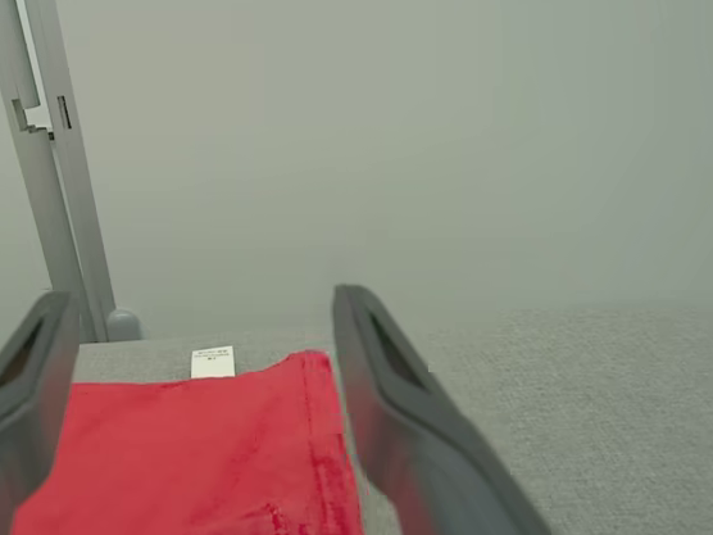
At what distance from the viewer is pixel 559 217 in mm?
796

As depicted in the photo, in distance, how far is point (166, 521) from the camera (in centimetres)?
27.3

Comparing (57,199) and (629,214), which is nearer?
(57,199)

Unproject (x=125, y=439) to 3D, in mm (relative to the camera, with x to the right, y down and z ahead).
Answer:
(-121, 93, 323)

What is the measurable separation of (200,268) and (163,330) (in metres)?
0.097

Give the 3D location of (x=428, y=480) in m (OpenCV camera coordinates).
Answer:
(0.008, 0.025, 0.079)

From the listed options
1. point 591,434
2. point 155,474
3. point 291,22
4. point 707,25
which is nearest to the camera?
point 155,474

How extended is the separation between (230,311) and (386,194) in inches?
8.96

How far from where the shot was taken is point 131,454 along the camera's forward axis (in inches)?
12.28

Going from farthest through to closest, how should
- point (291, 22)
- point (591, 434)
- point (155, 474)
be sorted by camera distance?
point (291, 22), point (591, 434), point (155, 474)

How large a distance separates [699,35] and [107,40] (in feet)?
1.978

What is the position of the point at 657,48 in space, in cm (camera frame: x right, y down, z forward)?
(29.8, -22.4, 73.6)

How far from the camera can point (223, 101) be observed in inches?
25.89

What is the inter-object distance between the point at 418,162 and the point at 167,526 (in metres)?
0.536

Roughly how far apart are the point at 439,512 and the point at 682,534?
0.264m

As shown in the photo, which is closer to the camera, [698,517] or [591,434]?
[698,517]

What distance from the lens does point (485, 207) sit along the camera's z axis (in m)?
0.772

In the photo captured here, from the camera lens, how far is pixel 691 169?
804 millimetres

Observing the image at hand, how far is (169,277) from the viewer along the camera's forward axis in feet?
2.396

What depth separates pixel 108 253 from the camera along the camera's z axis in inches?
27.72

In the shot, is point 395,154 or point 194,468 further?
point 395,154

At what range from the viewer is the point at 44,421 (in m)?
0.079

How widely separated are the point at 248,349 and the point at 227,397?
0.066 m
